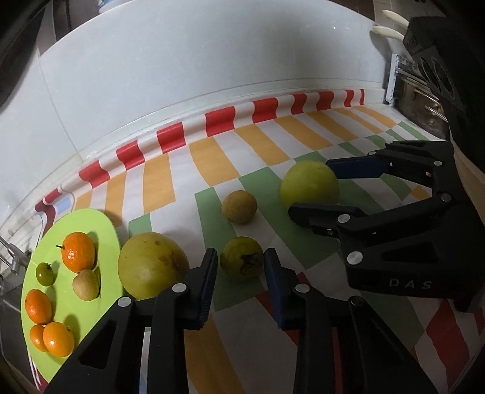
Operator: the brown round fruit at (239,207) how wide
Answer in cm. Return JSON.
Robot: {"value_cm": 2.8}
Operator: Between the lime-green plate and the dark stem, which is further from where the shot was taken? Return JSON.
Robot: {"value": "lime-green plate"}
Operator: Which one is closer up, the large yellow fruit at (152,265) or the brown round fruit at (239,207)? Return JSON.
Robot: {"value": "large yellow fruit"}
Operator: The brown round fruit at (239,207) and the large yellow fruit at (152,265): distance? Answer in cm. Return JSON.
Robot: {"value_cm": 7.8}
